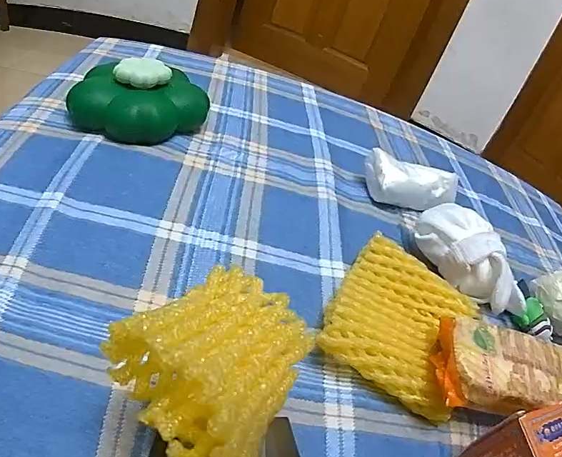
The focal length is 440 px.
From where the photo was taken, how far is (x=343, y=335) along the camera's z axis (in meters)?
0.179

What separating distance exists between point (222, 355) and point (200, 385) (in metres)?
0.013

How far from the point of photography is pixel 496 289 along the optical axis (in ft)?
0.723

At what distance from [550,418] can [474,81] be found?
1765 millimetres

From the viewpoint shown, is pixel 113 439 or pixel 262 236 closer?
pixel 113 439

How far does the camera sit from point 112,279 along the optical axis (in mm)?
184

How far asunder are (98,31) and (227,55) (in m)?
0.622

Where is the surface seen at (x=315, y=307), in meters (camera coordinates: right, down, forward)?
(0.017, 0.038, 0.211)

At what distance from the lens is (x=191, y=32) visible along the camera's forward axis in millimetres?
1757

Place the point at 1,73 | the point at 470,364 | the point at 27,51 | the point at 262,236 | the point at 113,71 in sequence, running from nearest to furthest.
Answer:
the point at 470,364 → the point at 262,236 → the point at 113,71 → the point at 1,73 → the point at 27,51

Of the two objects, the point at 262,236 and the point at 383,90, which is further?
the point at 383,90

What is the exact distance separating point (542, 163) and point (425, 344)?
86.70 inches

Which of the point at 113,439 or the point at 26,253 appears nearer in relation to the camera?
the point at 113,439

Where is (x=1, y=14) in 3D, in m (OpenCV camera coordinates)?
(-1.293, -1.142, 1.663)

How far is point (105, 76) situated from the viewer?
0.271 metres

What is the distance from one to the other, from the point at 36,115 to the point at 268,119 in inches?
6.89

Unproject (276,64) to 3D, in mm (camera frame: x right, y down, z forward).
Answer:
(-4, -809, 2057)

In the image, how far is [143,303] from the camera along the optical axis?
180 millimetres

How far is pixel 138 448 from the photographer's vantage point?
0.438 feet

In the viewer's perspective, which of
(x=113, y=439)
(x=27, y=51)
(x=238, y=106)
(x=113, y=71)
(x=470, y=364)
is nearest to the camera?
(x=113, y=439)

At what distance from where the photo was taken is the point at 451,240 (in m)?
0.249

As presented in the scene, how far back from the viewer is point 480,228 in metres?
0.253

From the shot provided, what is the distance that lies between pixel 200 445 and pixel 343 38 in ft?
6.753
